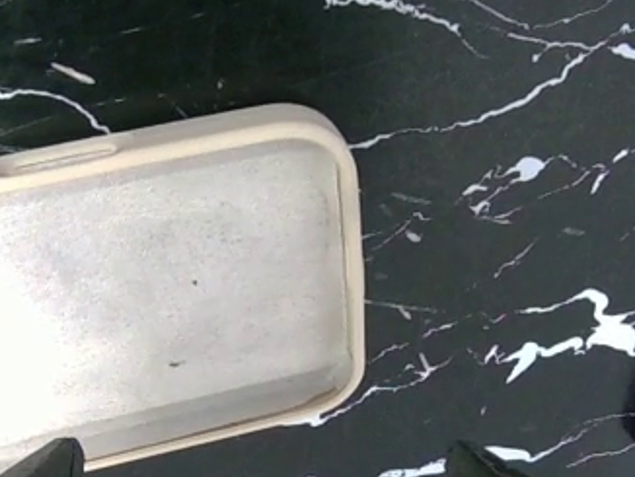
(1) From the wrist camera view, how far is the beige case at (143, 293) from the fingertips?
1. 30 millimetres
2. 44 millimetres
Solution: 2. 44 millimetres
